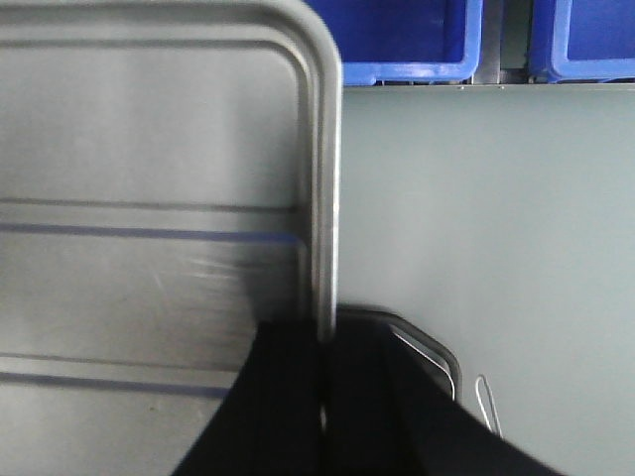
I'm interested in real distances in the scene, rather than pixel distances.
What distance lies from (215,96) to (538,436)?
42.57 inches

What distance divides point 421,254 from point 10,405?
858 mm

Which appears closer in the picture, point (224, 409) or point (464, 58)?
point (224, 409)

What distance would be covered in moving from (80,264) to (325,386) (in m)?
0.077

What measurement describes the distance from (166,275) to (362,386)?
64 mm

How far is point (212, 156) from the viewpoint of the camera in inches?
4.68

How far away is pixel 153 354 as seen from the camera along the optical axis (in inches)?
5.29

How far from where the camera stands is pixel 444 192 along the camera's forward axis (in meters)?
0.938

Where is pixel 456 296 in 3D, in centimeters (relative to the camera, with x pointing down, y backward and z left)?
(14.4, -94.0, -26.5)

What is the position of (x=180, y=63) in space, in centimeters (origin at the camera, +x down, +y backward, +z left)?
(-3.7, -11.5, 3.2)

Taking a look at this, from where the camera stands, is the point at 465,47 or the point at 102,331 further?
the point at 465,47

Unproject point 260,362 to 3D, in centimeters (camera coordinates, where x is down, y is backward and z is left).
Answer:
(2.7, -9.4, 1.1)

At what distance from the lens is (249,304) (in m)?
0.127

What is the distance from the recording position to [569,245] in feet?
3.054

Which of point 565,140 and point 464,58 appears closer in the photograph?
point 464,58

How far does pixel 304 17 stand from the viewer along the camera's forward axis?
0.103 m

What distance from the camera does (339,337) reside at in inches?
4.04

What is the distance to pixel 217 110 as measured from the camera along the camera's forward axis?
0.116m

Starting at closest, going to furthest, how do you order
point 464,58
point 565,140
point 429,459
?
point 429,459 < point 464,58 < point 565,140

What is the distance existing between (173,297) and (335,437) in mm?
68

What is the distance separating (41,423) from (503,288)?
898 mm

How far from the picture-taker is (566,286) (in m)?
0.936

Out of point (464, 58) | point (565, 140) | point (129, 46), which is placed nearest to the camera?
point (129, 46)
